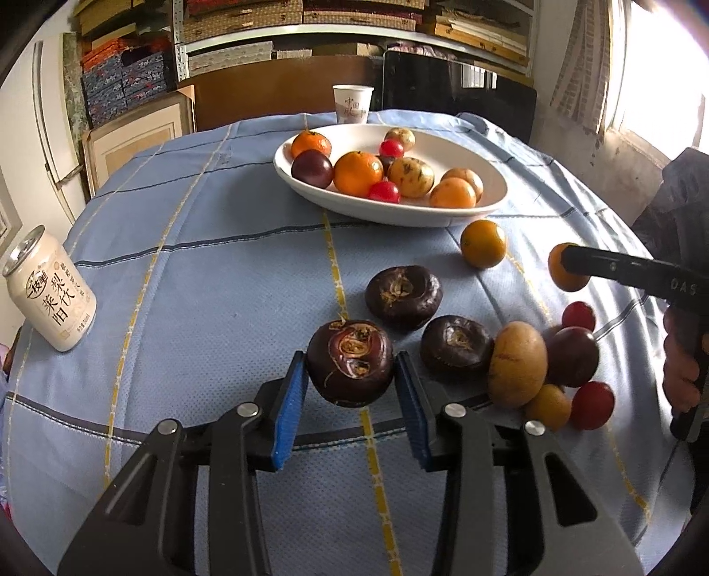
Point (443,273) lies at roughly 20 cm from the camera.
The distance separating point (530,328) and point (443,273) is roughly 8 cm.
Of point (244,340) and point (452,437), the more distant from the viewpoint is point (244,340).
The distance between the lens and point (265,258) is 20 cm.
